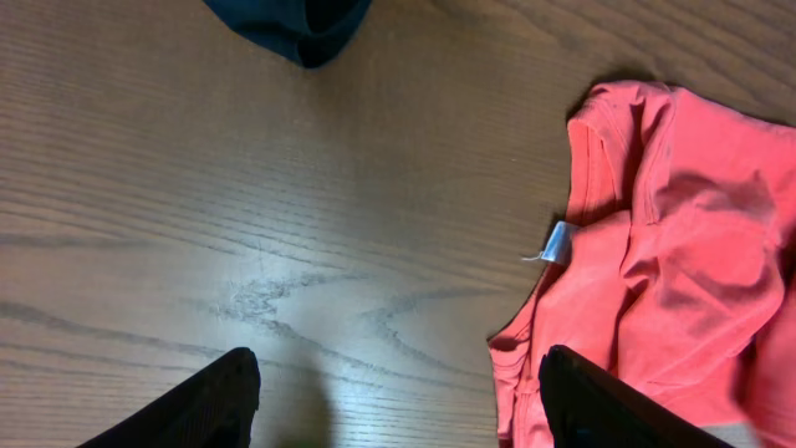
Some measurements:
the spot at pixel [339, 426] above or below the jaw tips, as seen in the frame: below
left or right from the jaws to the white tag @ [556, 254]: right
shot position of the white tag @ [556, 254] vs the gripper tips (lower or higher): higher
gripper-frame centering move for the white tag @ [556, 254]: right 4.7 inches; down 3.3 inches
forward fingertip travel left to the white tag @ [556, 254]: 7.8 inches
